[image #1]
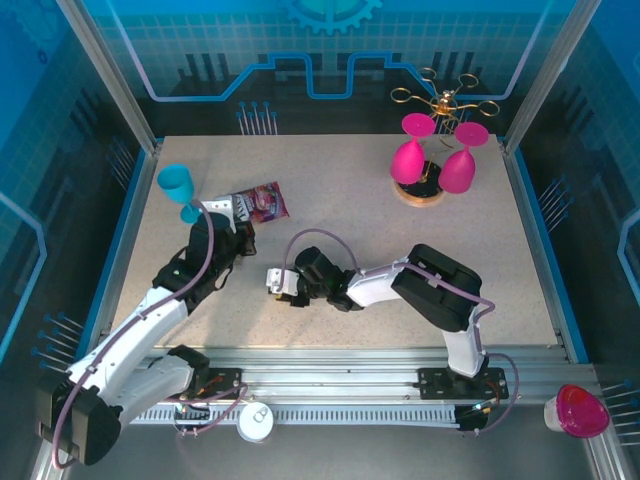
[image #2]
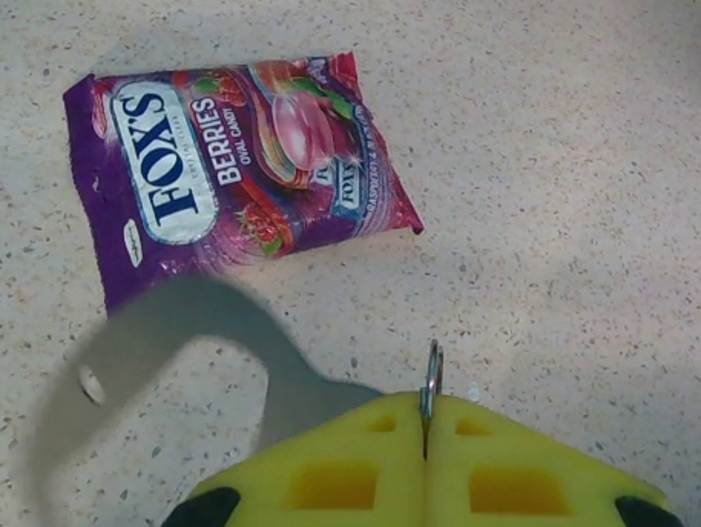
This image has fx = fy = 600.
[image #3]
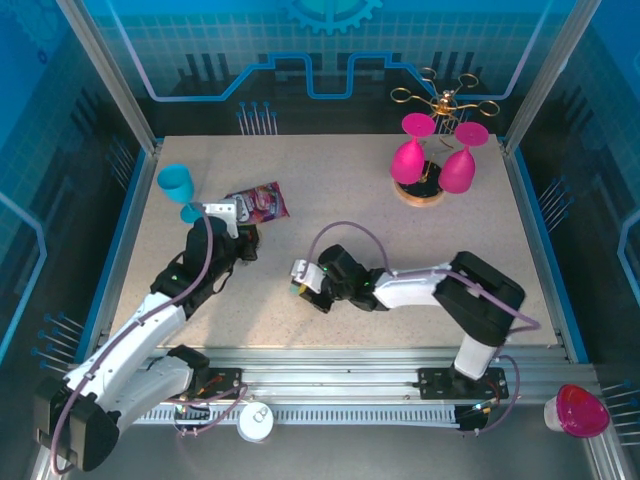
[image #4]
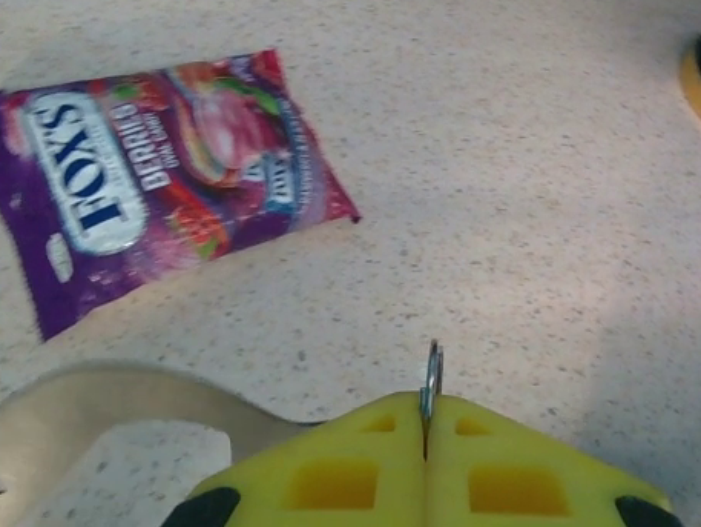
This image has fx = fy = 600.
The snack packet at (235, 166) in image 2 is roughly 6.1 in across.
